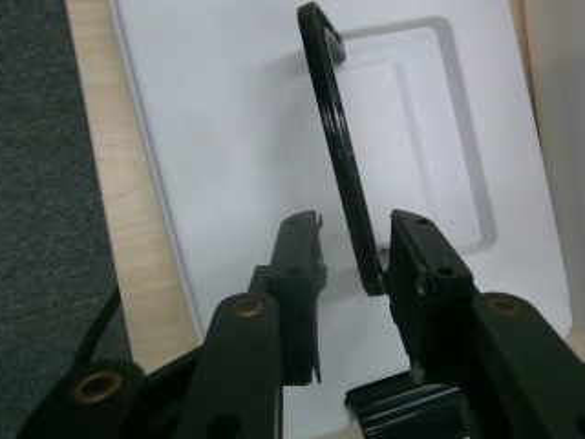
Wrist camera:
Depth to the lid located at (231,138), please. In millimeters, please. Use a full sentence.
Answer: The distance from the camera to the lid located at (231,138) is 176 mm.
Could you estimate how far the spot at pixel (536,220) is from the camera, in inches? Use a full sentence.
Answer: The spot at pixel (536,220) sits 7.5 in from the camera.
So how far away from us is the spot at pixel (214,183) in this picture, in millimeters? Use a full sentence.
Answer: The spot at pixel (214,183) is at a depth of 175 mm.
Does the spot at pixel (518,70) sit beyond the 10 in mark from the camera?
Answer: no
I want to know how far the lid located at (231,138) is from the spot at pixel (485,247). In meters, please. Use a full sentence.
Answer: distance from the lid located at (231,138) to the spot at pixel (485,247) is roughly 0.131 m
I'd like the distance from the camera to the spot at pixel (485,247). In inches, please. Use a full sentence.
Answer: The camera is separated from the spot at pixel (485,247) by 7.4 in.
